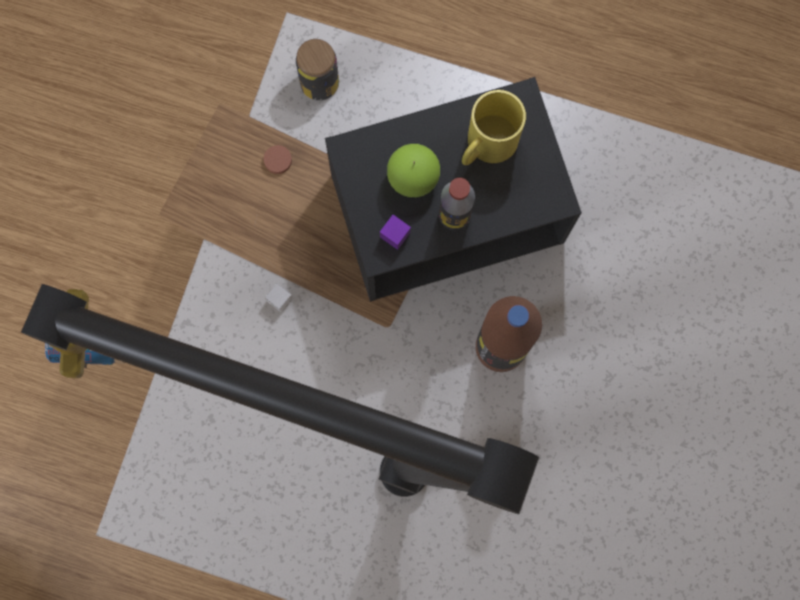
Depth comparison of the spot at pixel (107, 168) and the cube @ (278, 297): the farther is the spot at pixel (107, 168).
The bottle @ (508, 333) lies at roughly 191 cm from the camera.
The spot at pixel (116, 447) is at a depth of 296 cm.
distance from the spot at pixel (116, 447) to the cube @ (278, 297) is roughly 98 cm
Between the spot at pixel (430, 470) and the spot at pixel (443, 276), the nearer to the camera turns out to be the spot at pixel (430, 470).
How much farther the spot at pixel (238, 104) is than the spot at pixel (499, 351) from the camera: 115 cm.
